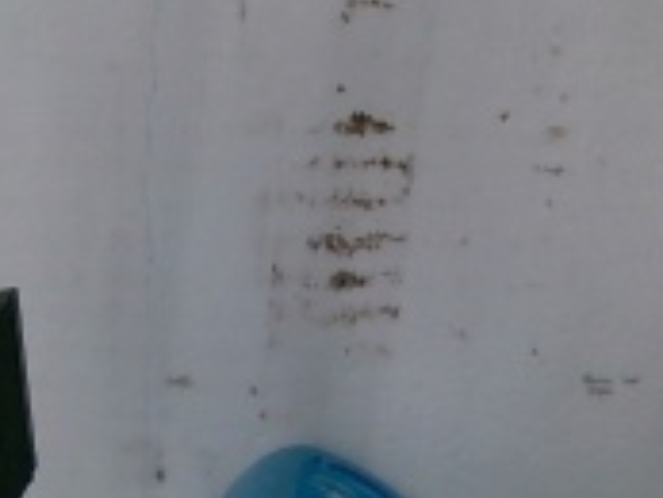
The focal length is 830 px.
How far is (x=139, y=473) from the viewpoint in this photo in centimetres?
25.8

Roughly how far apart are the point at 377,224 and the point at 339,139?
1.06 inches

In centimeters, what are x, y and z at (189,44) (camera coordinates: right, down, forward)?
(-4.1, -5.9, 24.3)

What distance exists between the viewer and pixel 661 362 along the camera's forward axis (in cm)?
24.8

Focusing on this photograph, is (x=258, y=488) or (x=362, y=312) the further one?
(x=362, y=312)

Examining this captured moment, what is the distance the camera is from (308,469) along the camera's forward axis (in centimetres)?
23.6

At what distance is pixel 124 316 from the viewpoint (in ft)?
0.83

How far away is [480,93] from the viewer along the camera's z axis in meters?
0.24

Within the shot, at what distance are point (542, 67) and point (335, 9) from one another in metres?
0.06

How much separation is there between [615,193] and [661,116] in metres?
0.02

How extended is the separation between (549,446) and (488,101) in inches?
4.09

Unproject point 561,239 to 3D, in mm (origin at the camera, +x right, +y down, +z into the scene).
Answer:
(66, -2, 245)

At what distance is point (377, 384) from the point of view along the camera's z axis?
0.25 meters

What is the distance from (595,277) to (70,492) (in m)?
0.18

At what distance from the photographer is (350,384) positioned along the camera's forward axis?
25.2 cm

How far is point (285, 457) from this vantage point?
246 mm

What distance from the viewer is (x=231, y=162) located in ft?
0.81

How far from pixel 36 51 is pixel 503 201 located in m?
0.14

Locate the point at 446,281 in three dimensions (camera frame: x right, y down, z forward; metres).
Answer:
(0.033, 0.010, 0.248)
